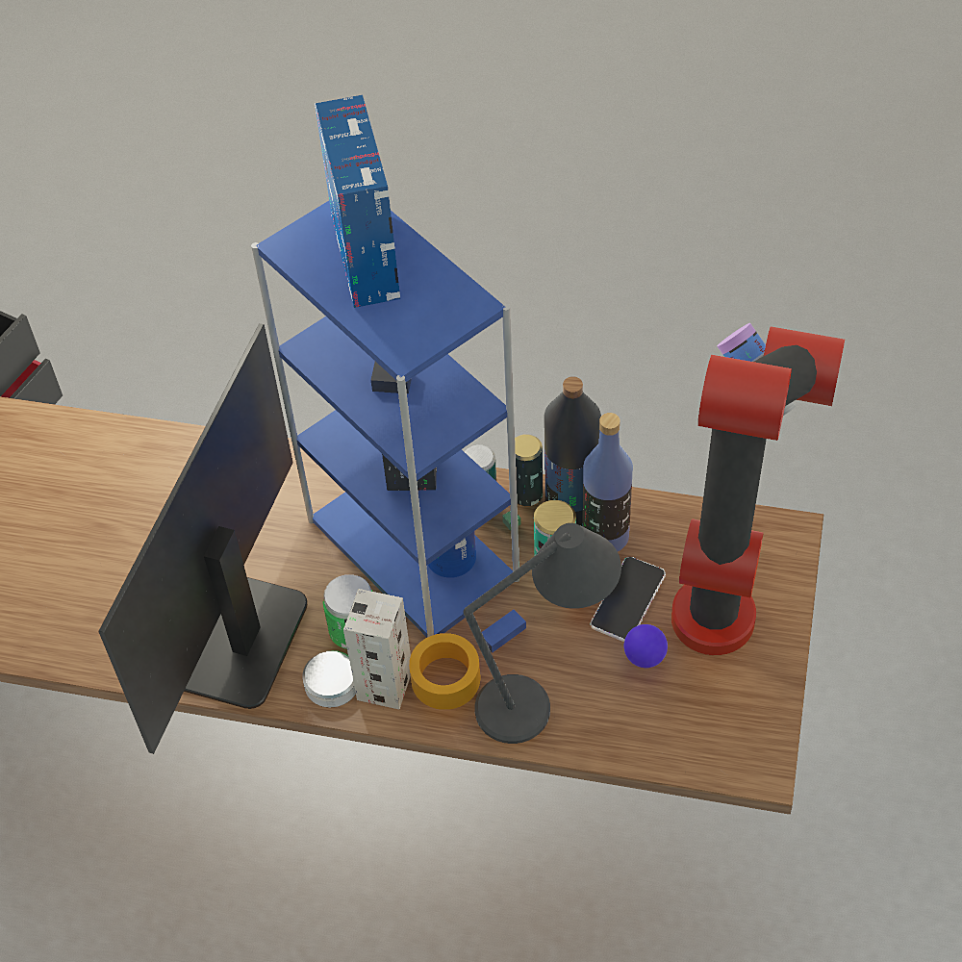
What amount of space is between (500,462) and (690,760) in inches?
54.14

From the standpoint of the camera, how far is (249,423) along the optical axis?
253.9 centimetres

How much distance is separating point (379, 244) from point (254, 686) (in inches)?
32.03

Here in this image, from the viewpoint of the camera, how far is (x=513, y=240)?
4.236m

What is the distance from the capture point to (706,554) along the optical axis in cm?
251.8

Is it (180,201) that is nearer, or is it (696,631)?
(696,631)

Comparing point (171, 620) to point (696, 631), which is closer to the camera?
point (171, 620)

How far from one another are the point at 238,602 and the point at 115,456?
0.492 metres

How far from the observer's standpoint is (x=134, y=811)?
3.368 m

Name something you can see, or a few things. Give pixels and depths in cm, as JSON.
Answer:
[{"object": "bottle", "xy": [608, 485], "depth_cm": 263.8}, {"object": "ball", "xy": [645, 645], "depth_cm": 261.4}]

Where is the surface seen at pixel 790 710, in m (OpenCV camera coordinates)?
(0.467, 0.347, 2.610)

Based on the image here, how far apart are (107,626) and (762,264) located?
2374 millimetres

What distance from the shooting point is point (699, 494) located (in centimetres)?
376.3

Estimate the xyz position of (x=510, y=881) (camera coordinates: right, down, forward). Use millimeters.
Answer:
(55, 755, 3253)

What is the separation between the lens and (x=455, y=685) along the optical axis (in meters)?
2.602

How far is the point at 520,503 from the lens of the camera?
2.843 metres

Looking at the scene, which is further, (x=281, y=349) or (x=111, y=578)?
(x=111, y=578)

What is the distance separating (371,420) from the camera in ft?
7.908
